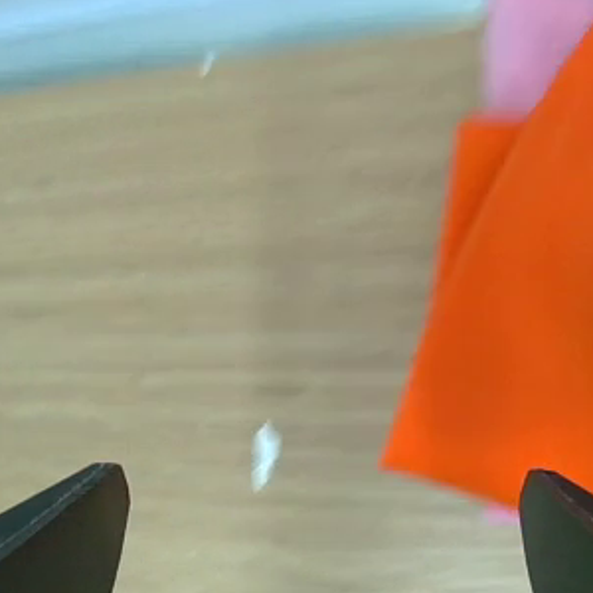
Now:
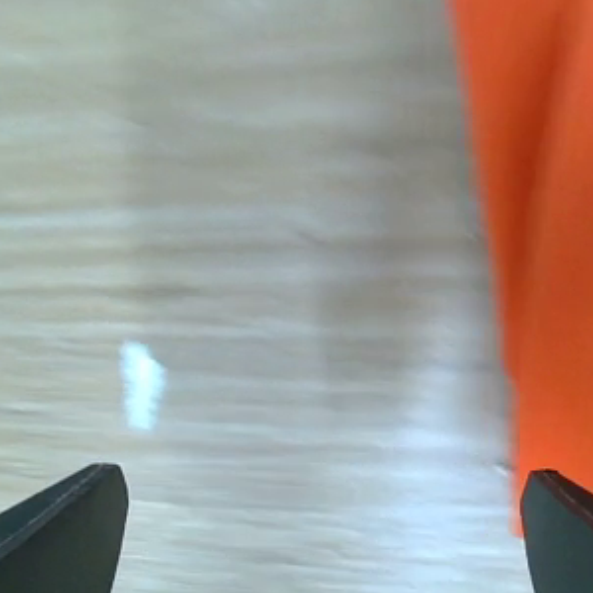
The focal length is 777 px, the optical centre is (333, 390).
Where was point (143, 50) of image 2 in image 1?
[290, 232]
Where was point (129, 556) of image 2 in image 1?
[233, 587]
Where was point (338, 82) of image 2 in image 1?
[417, 256]
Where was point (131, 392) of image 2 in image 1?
[255, 459]
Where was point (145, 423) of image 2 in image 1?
[263, 482]
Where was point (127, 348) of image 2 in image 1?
[256, 427]
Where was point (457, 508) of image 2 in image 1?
[488, 549]
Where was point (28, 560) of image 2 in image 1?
on the gripper
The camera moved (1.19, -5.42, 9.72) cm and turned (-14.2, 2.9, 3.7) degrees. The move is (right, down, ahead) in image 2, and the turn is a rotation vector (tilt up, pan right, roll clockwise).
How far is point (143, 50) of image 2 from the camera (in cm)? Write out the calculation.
Match in image 1: (290, 232)
Lens distortion: small
With the camera's turn undone = (290, 232) rotated by (14.2, -2.9, -3.7) degrees = (227, 20)
Parallax in x = 227 - 143 = 84 px
Pixels from centre = 227 - 333 = -106 px
Depth = (focal length * move right - pixels from centre * move ahead) / parallax = (777 * 1.19 - (-106) * 9.72) / 84 = (924.63 - (-1030.32)) / 84 = 1954.95 / 84 = 23.3 cm
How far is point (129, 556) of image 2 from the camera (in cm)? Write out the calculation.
Match in image 1: (233, 587)
Lens distortion: small
With the camera's turn undone = (233, 587) rotated by (14.2, -2.9, -3.7) degrees = (203, 398)
Parallax in y = 398 - 556 = -158 px
Pixels from centre = 398 - 390 = 8 px
Depth = (focal length * move down - pixels from centre * move ahead) / parallax = (777 * (-5.42) - 8 * 9.72) / (-158) = (-4211.34 - 77.76) / (-158) = -4289.1 / (-158) = 27.1 cm
